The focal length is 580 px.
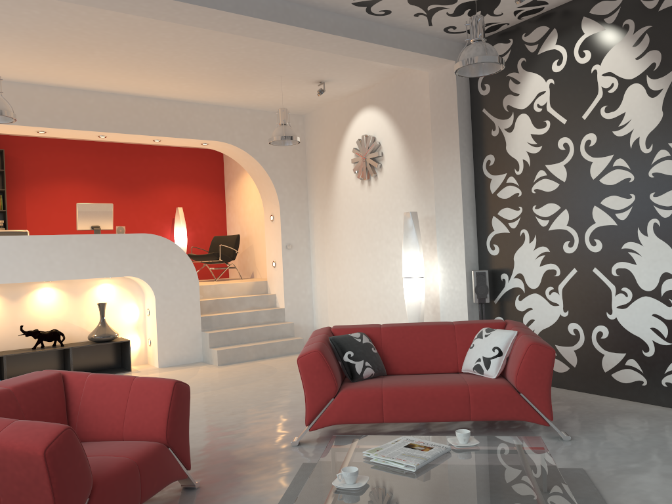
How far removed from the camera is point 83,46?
5.69m

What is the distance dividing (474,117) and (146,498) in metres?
4.83

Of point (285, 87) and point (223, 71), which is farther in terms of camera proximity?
point (285, 87)

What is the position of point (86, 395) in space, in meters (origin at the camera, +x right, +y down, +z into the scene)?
(-1.43, 0.82, 3.33)

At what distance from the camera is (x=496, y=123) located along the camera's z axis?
19.4 ft

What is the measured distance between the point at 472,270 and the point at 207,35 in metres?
3.51

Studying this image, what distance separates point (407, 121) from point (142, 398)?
4.86 meters

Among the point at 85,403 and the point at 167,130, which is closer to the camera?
the point at 85,403

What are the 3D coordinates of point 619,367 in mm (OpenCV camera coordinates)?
(2404, 983, 4941)

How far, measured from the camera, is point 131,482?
2.76 m

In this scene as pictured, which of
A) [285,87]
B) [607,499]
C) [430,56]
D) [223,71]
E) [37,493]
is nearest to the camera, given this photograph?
[37,493]

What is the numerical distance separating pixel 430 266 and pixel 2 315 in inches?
201

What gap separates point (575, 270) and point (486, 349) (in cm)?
148

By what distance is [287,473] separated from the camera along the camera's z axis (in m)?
3.61

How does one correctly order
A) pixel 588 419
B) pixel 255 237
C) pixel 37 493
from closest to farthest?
pixel 37 493 → pixel 588 419 → pixel 255 237

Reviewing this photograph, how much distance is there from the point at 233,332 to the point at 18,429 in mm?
5424

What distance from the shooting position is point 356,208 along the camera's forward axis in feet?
25.9

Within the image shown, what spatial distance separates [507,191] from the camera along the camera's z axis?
5.82m

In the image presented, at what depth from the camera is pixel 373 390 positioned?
4.07 meters

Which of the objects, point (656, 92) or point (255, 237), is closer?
point (656, 92)

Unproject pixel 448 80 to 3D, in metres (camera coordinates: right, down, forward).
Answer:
(1.19, -1.81, 6.15)

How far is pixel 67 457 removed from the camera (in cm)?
239

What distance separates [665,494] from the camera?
305 centimetres
